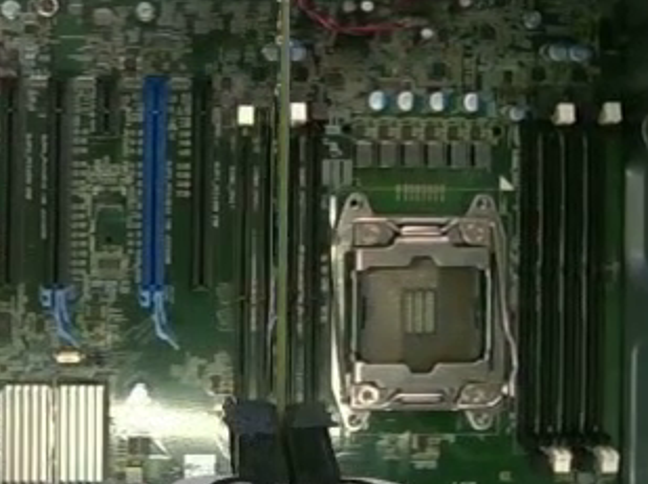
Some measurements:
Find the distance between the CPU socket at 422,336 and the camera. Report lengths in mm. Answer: 357
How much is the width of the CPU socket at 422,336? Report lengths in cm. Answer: 7.6
